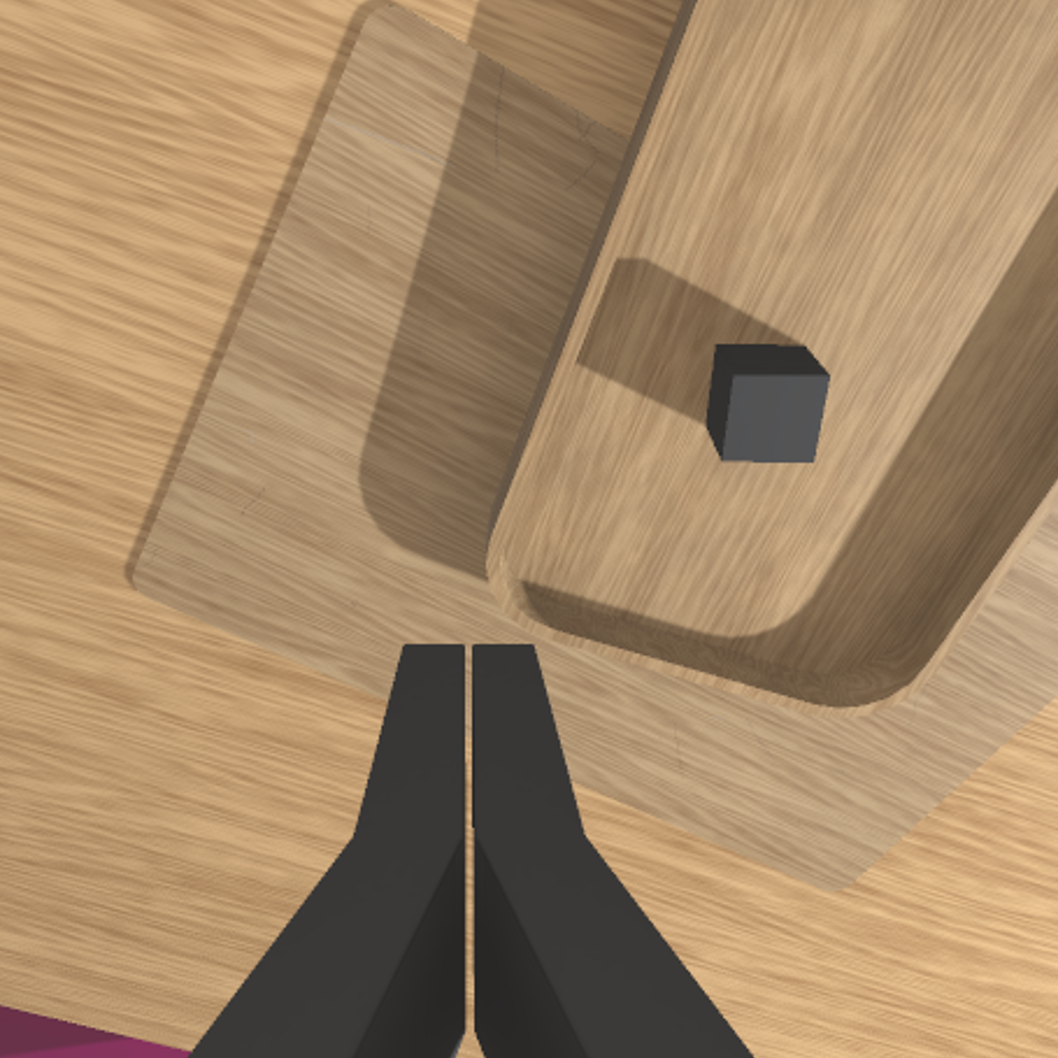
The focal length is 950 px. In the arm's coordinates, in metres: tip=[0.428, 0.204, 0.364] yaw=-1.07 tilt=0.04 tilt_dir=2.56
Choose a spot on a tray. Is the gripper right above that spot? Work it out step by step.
Tray: at (910, 259)
Where the gripper would land: (498, 179)
Gap right in the image ~ 0.153 m
Gap up in the image ~ -0.027 m
Image right, in the arm's axes = (cos(yaw), sin(yaw)) = (cos(-1.07), sin(-1.07)) = (0.480, -0.877)
Image up, in the arm's axes = (-sin(yaw), cos(yaw)) = (0.877, 0.480)
Move = gap right * image right + gap up * image up = 0.153 * (0.480, -0.877) + (-0.027) * (0.877, 0.480) = (0.050, -0.147) m
Target = tip + move = (0.428, 0.204) + (0.050, -0.147) = (0.478, 0.057) m
Distance to move = sqrt(0.050**2 + (-0.147)**2) = 0.155 m
Lined up (within 0.02 m)? 0.155 >= 0.02, so no
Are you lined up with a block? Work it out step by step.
Block: at (766, 403)
Where the gripper would land: (498, 179)
Gap right in the image ~ 0.098 m
Gap up in the image ~ -0.071 m
Image right, in the arm's axes = (cos(yaw), sin(yaw)) = (cos(-1.07), sin(-1.07)) = (0.480, -0.877)
Image up, in the arm's axes = (-sin(yaw), cos(yaw)) = (0.877, 0.480)
Move = gap right * image right + gap up * image up = 0.098 * (0.480, -0.877) + (-0.071) * (0.877, 0.480) = (-0.015, -0.120) m
Target = tip + move = (0.428, 0.204) + (-0.015, -0.120) = (0.413, 0.084) m
Distance to move = sqrt((-0.015)**2 + (-0.120)**2) = 0.121 m
Lined up (within 0.02 m)? 0.121 >= 0.02, so no
